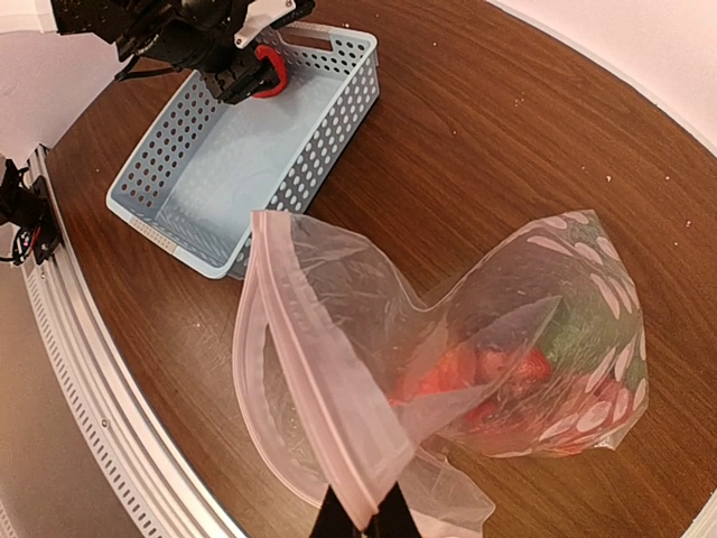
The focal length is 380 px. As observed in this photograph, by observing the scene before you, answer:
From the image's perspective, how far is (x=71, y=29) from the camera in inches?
7.77

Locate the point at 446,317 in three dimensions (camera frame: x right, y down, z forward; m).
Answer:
(0.075, 0.046, 0.339)

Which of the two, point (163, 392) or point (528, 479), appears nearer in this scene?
point (528, 479)

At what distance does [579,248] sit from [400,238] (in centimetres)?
18.3

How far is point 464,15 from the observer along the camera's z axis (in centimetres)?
45.2

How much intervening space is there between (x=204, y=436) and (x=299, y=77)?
448 millimetres

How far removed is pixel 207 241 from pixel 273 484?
0.892ft

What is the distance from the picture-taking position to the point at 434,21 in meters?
0.455

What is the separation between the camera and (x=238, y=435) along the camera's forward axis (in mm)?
342

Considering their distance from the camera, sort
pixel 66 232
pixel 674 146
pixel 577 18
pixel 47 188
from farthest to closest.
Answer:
1. pixel 47 188
2. pixel 66 232
3. pixel 577 18
4. pixel 674 146

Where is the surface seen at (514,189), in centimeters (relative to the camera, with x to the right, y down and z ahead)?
(15.5, -7.9, 36.5)

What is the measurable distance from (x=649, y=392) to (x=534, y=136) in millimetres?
297

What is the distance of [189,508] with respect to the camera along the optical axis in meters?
0.325

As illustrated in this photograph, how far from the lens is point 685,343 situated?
286mm

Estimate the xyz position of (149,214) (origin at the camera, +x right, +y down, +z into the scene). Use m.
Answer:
(-0.272, -0.066, 0.427)

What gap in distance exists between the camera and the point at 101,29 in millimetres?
210

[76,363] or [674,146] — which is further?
[76,363]

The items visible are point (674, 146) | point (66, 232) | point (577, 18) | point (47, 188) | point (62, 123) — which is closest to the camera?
point (674, 146)

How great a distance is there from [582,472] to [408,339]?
0.214 m

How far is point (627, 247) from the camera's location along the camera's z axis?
326 millimetres

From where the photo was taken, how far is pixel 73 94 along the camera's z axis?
0.546 metres

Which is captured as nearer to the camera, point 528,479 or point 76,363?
point 528,479

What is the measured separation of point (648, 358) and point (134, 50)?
54.6 cm
